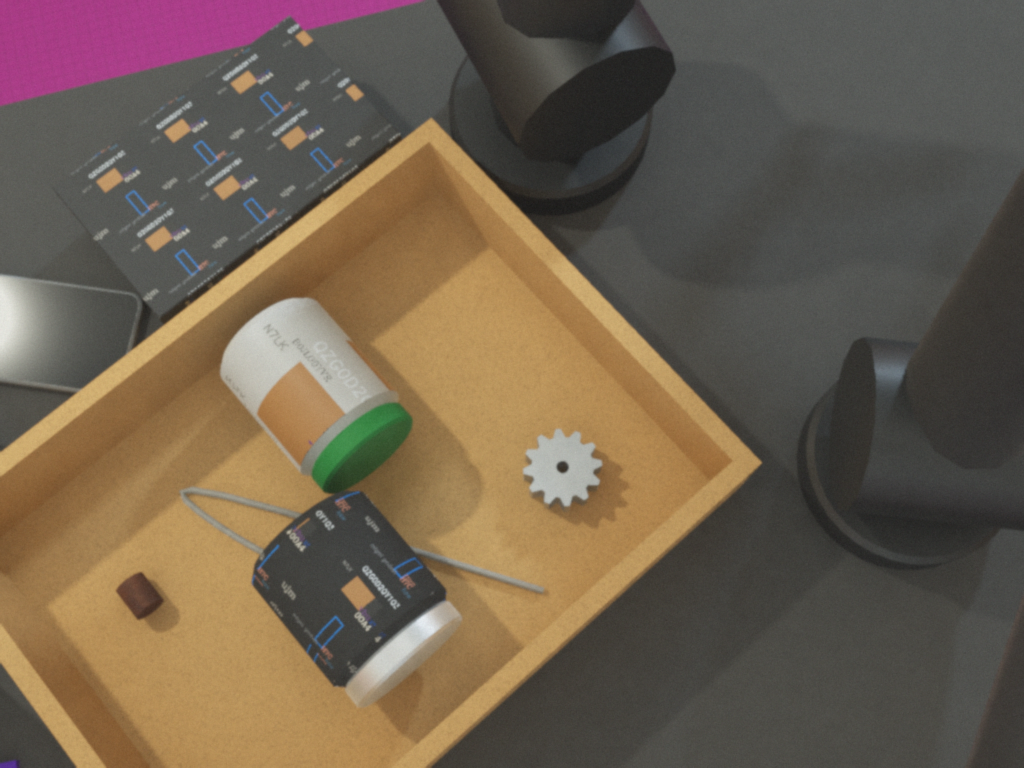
Find the distance between the cylinder located at (139,595) and the box located at (226,167).
[1] 275 mm [2] 88 mm [3] 484 mm [4] 156 mm
1
Are the camera and the jar located at (354,595) separated by more than 1100 mm?
[1] Yes [2] No
2
Give me the range from the camera to the box located at (226,167).
[1] 1487 mm [2] 746 mm [3] 2100 mm [4] 1053 mm
2
How far off is pixel (905,214) from whoever took this picture?
[1] 434 mm [2] 801 mm
2
Camera distance of pixel (378,103)?
[1] 576 mm [2] 400 mm [3] 277 mm [4] 831 mm
4
Given 400 mm, is the cylinder located at (139,595) nearer the camera than that?
[1] No [2] Yes
1
Which object lies further away from the lens, pixel (342,526) or pixel (427,436)?
[1] pixel (342,526) [2] pixel (427,436)
2
